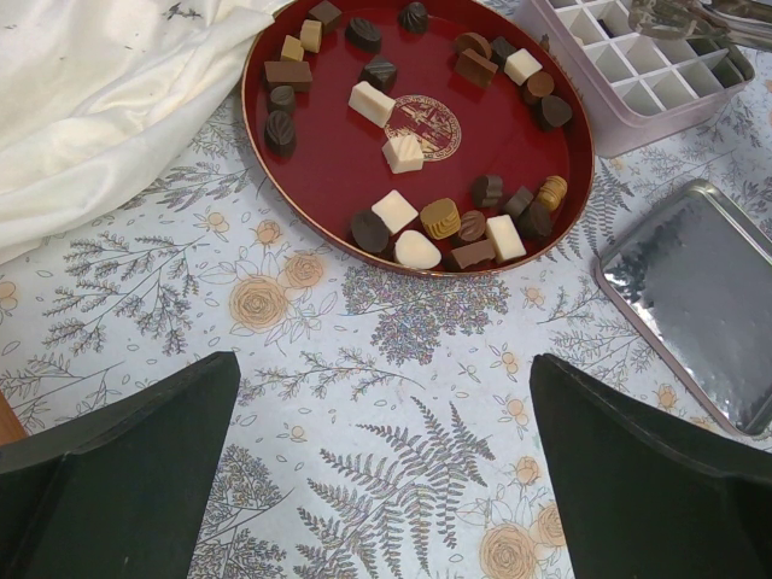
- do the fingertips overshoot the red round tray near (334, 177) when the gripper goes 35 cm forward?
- Yes.
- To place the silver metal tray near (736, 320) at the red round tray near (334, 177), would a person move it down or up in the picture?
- Up.
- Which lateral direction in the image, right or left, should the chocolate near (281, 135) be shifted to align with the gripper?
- Right.
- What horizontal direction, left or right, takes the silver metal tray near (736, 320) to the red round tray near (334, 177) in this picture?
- Left.
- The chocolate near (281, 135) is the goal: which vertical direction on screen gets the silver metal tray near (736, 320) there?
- Up.
